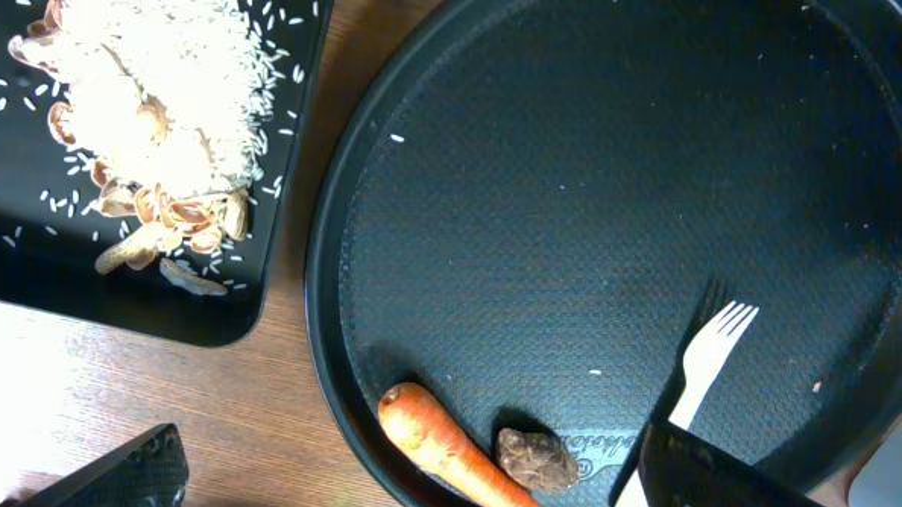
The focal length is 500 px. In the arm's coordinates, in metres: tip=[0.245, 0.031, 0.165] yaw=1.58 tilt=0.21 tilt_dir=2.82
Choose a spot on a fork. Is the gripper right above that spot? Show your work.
Fork: pixel (711, 346)
Where the gripper would land: (393, 254)
Gap right in the picture ≈ 0.190 m
Gap up in the picture ≈ -0.059 m
Picture right, in the arm's axes = (cos(yaw), sin(yaw)) = (cos(1.58), sin(1.58)) = (-0.009, 1.000)
Picture up, in the arm's axes = (-sin(yaw), cos(yaw)) = (-1.000, -0.009)
Move = gap right * picture right + gap up * picture up = 0.190 * (-0.009, 1.000) + (-0.059) * (-1.000, -0.009) = (0.057, 0.191) m
Goal = tip + move = (0.245, 0.031) + (0.057, 0.191) = (0.302, 0.222) m
Distance to move = sqrt(0.057^2 + 0.191^2) = 0.199 m
Lined up (within 0.02 m)? 0.199 >= 0.02, so no
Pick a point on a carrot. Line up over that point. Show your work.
Carrot: pixel (421, 427)
Where the gripper would land: (393, 254)
Gap right in the picture ≈ 0.014 m
Gap up in the picture ≈ -0.086 m
Picture right, in the arm's axes = (cos(yaw), sin(yaw)) = (cos(1.58), sin(1.58)) = (-0.009, 1.000)
Picture up, in the arm's axes = (-sin(yaw), cos(yaw)) = (-1.000, -0.009)
Move = gap right * picture right + gap up * picture up = 0.014 * (-0.009, 1.000) + (-0.086) * (-1.000, -0.009) = (0.086, 0.015) m
Goal = tip + move = (0.245, 0.031) + (0.086, 0.015) = (0.331, 0.046) m
Distance to move = sqrt(0.086^2 + 0.015^2) = 0.087 m
Lined up before moving (within 0.02 m)? 0.087 >= 0.02, so no
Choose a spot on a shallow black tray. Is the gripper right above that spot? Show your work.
Shallow black tray: pixel (40, 275)
Where the gripper would land: (393, 254)
Gap right in the picture ≈ -0.174 m
Gap up in the picture ≈ -0.007 m
Picture right, in the arm's axes = (cos(yaw), sin(yaw)) = (cos(1.58), sin(1.58)) = (-0.009, 1.000)
Picture up, in the arm's axes = (-sin(yaw), cos(yaw)) = (-1.000, -0.009)
Move = gap right * picture right + gap up * picture up = -0.174 * (-0.009, 1.000) + (-0.007) * (-1.000, -0.009) = (0.009, -0.174) m
Goal = tip + move = (0.245, 0.031) + (0.009, -0.174) = (0.254, -0.143) m
Distance to move = sqrt(0.009^2 + (-0.174)^2) = 0.174 m
Lined up (within 0.02 m)? 0.174 >= 0.02, so no
